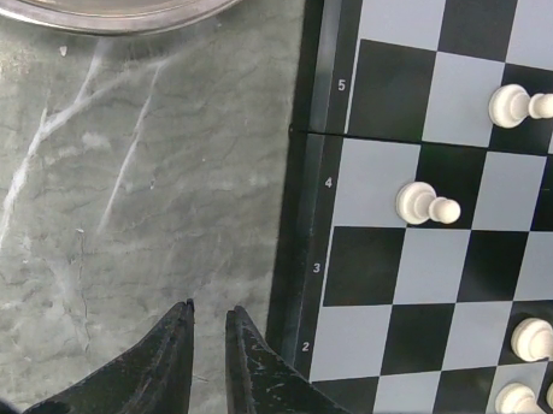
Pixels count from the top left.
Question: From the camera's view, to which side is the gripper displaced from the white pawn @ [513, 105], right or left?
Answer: left

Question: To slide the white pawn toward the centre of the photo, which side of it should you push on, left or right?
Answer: right

